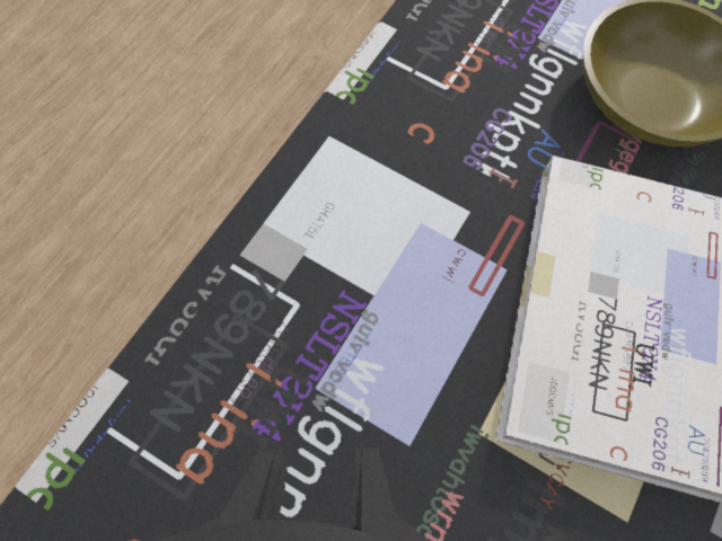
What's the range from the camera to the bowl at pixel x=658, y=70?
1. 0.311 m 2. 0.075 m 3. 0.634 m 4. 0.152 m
1
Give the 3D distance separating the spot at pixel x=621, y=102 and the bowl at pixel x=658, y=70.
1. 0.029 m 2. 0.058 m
1
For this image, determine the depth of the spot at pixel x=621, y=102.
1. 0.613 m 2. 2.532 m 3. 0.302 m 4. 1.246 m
3
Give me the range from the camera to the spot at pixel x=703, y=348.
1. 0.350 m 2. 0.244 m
2
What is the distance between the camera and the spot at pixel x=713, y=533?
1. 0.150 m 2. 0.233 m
2
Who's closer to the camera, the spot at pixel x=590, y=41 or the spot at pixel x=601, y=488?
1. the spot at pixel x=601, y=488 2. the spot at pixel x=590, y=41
1
